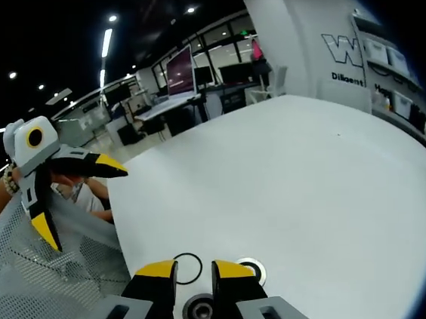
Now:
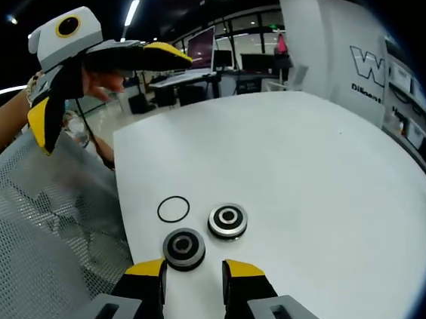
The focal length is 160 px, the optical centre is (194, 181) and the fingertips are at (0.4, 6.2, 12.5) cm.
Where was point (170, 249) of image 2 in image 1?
[190, 317]
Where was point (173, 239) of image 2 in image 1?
[192, 306]
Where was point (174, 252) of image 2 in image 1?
out of view
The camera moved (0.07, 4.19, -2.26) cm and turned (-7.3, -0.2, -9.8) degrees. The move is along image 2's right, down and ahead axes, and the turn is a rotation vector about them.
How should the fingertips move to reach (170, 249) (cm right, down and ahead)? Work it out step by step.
Match in image 1: (190, 317)
Lens distortion: too large to triangulate
Estimated depth ≈ 14.7 cm
Right of the camera ≈ -2.4 cm
Down from the camera ≈ 6.8 cm
From the fingertips = (right, down, depth) - fingertips = (-2.4, 6.8, 14.7) - (0.4, 6.2, 12.5) = (-2.8, 0.6, 2.2) cm
Is that point where the fingertips would close? no
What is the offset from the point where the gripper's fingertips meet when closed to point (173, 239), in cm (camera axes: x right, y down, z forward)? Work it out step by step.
Match in image 1: (192, 306)
Lens distortion: too large to triangulate
Estimated depth ≈ 15.5 cm
Right of the camera ≈ -2.2 cm
Down from the camera ≈ 6.0 cm
From the fingertips = (right, down, depth) - fingertips = (-2.2, 6.0, 15.5) - (0.4, 6.2, 12.5) = (-2.6, -0.2, 3.0) cm
Is that point where the fingertips would close? no
